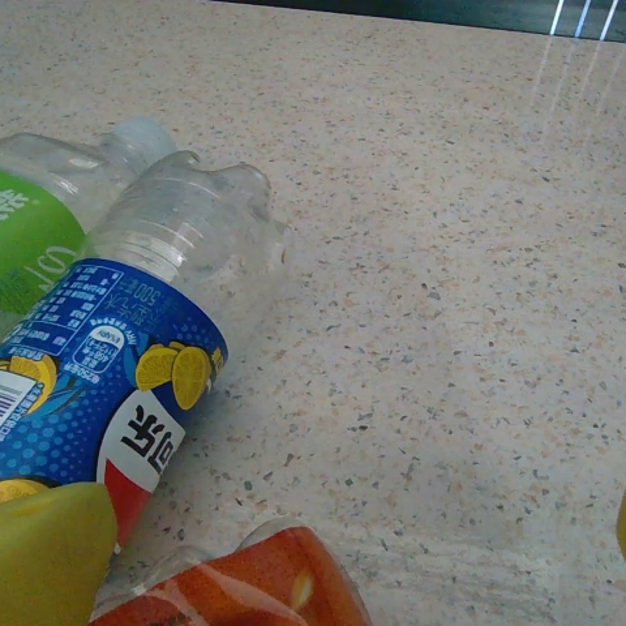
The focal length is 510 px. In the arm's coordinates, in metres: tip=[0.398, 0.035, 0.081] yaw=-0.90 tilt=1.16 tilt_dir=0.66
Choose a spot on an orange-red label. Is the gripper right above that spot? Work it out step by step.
Orange-red label: pixel (251, 587)
Going straight down, the gripper lands at: (354, 594)
Error right in the picture ≈ -0.021 m
Error up in the picture ≈ -0.010 m
Picture right, in the arm's axes = (cos(yaw), sin(yaw)) = (cos(-0.90), sin(-0.90)) = (0.622, -0.783)
Picture up, in the arm's axes = (-sin(yaw), cos(yaw)) = (0.783, 0.622)
Move = error right * picture right + error up * picture up = -0.021 * (0.622, -0.783) + (-0.010) * (0.783, 0.622) = (-0.021, 0.010) m
New position = tip + move = (0.398, 0.035) + (-0.021, 0.010) = (0.377, 0.045) m
Length of the move = sqrt((-0.021)^2 + 0.010^2) = 0.023 m
Lined up (within 0.02 m)? 0.023 >= 0.02, so no
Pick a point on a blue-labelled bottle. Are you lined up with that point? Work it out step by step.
Blue-labelled bottle: pixel (95, 391)
Going straight down, the gripper lands at: (354, 594)
Error right in the picture ≈ -0.065 m
Error up in the picture ≈ 0.034 m
Picture right, in the arm's axes = (cos(yaw), sin(yaw)) = (cos(-0.90), sin(-0.90)) = (0.622, -0.783)
Picture up, in the arm's axes = (-sin(yaw), cos(yaw)) = (0.783, 0.622)
Move = error right * picture right + error up * picture up = -0.065 * (0.622, -0.783) + 0.034 * (0.783, 0.622) = (-0.014, 0.072) m
New position = tip + move = (0.398, 0.035) + (-0.014, 0.072) = (0.384, 0.107) m
Length of the move = sqrt((-0.014)^2 + 0.072^2) = 0.073 m
Lined up (within 0.02 m)? 0.073 >= 0.02, so no
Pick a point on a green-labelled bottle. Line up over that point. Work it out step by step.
Green-labelled bottle: pixel (1, 234)
Going straight down, the gripper lands at: (354, 594)
Error right in the picture ≈ -0.114 m
Error up in the picture ≈ 0.091 m
Picture right, in the arm's axes = (cos(yaw), sin(yaw)) = (cos(-0.90), sin(-0.90)) = (0.622, -0.783)
Picture up, in the arm's axes = (-sin(yaw), cos(yaw)) = (0.783, 0.622)
Move = error right * picture right + error up * picture up = -0.114 * (0.622, -0.783) + 0.091 * (0.783, 0.622) = (0.000, 0.146) m
New position = tip + move = (0.398, 0.035) + (0.000, 0.146) = (0.398, 0.181) m
Length of the move = sqrt(0.000^2 + 0.146^2) = 0.146 m
Already lined up (within 0.02 m)? 0.146 >= 0.02, so no
